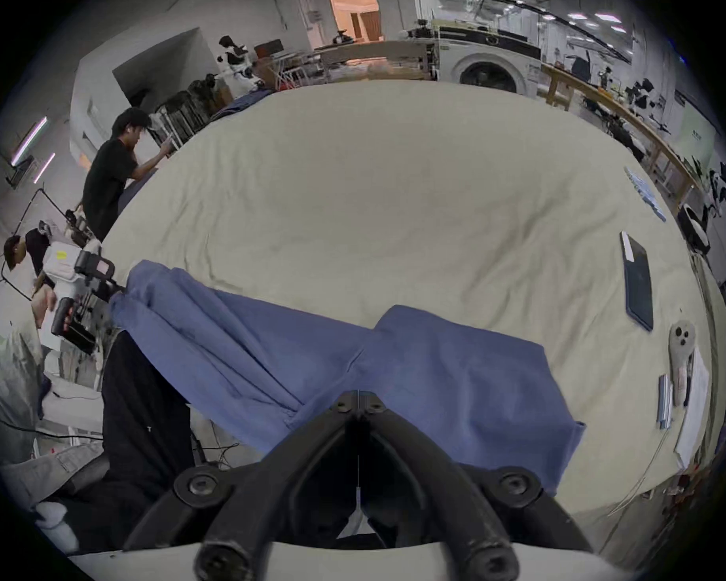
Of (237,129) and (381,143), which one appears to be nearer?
(381,143)

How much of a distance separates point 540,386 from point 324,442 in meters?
0.201

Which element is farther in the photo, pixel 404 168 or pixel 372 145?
pixel 372 145

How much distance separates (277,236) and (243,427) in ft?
0.786

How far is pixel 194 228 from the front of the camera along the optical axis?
13.47 inches

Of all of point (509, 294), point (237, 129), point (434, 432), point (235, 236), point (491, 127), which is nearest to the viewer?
point (434, 432)

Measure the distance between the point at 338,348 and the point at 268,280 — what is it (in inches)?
5.12

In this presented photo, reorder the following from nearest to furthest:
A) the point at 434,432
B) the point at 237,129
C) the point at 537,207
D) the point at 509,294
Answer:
the point at 434,432 → the point at 509,294 → the point at 537,207 → the point at 237,129

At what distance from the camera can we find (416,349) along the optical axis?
189 millimetres

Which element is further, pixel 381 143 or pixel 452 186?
pixel 381 143

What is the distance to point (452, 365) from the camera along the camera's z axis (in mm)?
180

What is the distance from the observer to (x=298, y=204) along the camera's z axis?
0.317 m

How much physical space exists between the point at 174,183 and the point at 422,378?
31.60 inches

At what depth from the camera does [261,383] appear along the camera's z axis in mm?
187

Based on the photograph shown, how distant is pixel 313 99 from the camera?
0.592 m

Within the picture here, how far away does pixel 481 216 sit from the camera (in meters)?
0.255

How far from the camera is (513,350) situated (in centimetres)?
17.8

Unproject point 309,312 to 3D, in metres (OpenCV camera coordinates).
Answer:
(-0.058, 0.023, 0.236)

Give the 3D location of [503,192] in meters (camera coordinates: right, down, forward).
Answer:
(0.206, -0.144, 0.269)

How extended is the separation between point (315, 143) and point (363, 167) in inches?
6.42

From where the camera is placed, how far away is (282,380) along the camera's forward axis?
0.616 feet

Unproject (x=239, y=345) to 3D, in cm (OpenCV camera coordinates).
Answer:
(-12.6, 5.5, 20.2)

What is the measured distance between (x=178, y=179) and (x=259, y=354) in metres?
0.669
